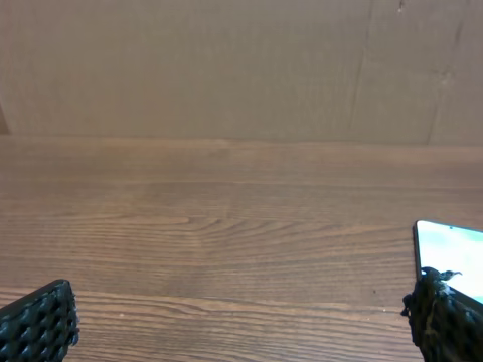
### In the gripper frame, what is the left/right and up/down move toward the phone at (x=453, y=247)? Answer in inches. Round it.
9 in to the right and 6 in down

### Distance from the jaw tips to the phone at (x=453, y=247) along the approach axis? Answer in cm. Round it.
21 cm

